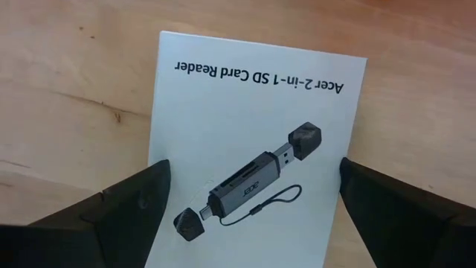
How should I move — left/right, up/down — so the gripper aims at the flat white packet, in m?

Left: 0.003 meters; up: 0.015 meters.

